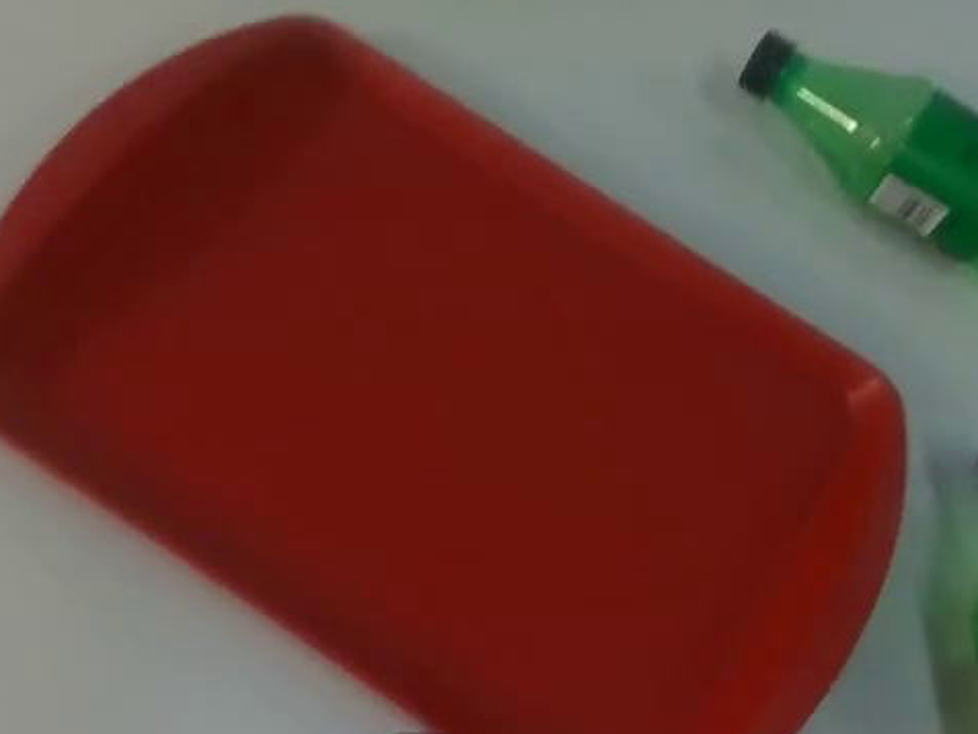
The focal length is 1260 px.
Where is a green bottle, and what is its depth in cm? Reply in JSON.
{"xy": [907, 151], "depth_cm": 58.7}
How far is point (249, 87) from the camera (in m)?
0.573
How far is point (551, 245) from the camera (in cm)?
58.5
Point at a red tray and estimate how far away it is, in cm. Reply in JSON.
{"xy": [500, 445], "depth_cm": 53.8}
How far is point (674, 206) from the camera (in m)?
0.613
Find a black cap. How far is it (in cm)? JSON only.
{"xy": [775, 50], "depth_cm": 61.1}
